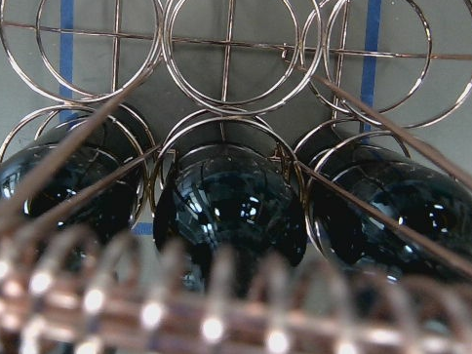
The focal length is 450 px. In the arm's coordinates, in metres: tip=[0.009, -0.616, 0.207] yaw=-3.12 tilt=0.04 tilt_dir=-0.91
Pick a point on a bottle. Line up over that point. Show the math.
Bottle: at (225, 195)
Spot straight below the gripper: (226, 288)
Offset right in the image ≈ 0.002 m
Offset up in the image ≈ 0.026 m
Image right, in the arm's axes = (cos(yaw), sin(yaw)) = (cos(-3.12), sin(-3.12)) = (-1.000, -0.022)
Image up, in the arm's axes = (-sin(yaw), cos(yaw)) = (0.022, -1.000)
Move = offset right · image right + offset up · image up = 0.002 · (-1.000, -0.022) + 0.026 · (0.022, -1.000) = (-0.001, -0.026) m
Target = tip + move = (0.009, -0.616) + (-0.001, -0.026) = (0.008, -0.642) m
Length of the move = √((-0.001)² + (-0.026)²) = 0.026 m
Lined up to begin with (within 0.02 m)? 0.026 ≥ 0.02, so no
